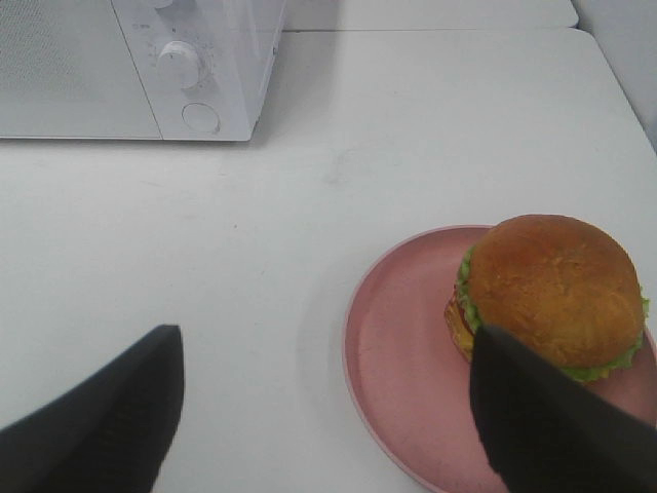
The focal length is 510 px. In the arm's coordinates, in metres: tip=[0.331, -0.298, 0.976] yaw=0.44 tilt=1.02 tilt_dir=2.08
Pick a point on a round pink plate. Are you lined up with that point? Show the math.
Round pink plate: pixel (395, 350)
Going straight down, the gripper lands: below the picture
Offset right in the picture ≈ 0.028 m
Offset up in the picture ≈ 0.106 m
Picture right, in the arm's axes = (cos(yaw), sin(yaw)) = (cos(0.44), sin(0.44)) = (0.905, 0.426)
Picture up, in the arm's axes = (-sin(yaw), cos(yaw)) = (-0.426, 0.905)
Move = offset right × picture right + offset up × picture up = 0.028 × (0.905, 0.426) + 0.106 × (-0.426, 0.905) = (-0.020, 0.108) m
Goal = tip + move = (0.331, -0.298) + (-0.020, 0.108) = (0.311, -0.190) m
Length of the move = √((-0.020)² + 0.108²) = 0.110 m
Lined up (within 0.02 m)? 0.110 ≥ 0.02, so no
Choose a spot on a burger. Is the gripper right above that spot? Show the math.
Burger: pixel (552, 293)
Going straight down, the gripper lands: below the picture
Offset right in the picture ≈ 0.118 m
Offset up in the picture ≈ 0.103 m
Picture right, in the arm's axes = (cos(yaw), sin(yaw)) = (cos(0.44), sin(0.44)) = (0.905, 0.426)
Picture up, in the arm's axes = (-sin(yaw), cos(yaw)) = (-0.426, 0.905)
Move = offset right × picture right + offset up × picture up = 0.118 × (0.905, 0.426) + 0.103 × (-0.426, 0.905) = (0.063, 0.143) m
Goal = tip + move = (0.331, -0.298) + (0.063, 0.143) = (0.394, -0.155) m
Length of the move = √(0.063² + 0.143²) = 0.156 m
Lined up (within 0.02 m)? 0.156 ≥ 0.02, so no
